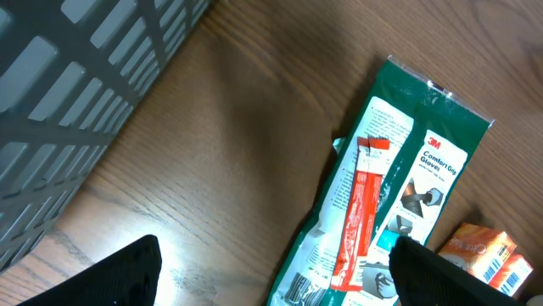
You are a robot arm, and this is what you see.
distance from fingertips to the packet seen at (510, 277): 32.6 cm
TCP to the package seen at (413, 115) along tool axis: 19.4 cm
lateral gap to the package seen at (413, 115): 14.1 cm to the right
